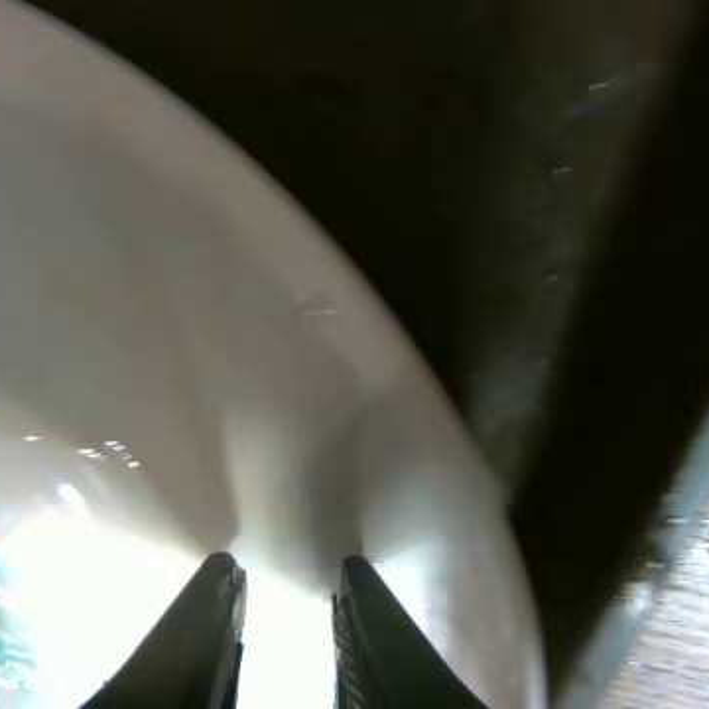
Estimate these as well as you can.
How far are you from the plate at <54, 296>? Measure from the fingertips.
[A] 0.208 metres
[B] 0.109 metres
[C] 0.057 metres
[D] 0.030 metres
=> C
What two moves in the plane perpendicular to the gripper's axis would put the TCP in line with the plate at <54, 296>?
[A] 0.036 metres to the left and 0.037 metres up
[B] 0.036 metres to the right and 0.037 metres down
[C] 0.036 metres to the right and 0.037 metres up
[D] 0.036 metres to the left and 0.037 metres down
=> A
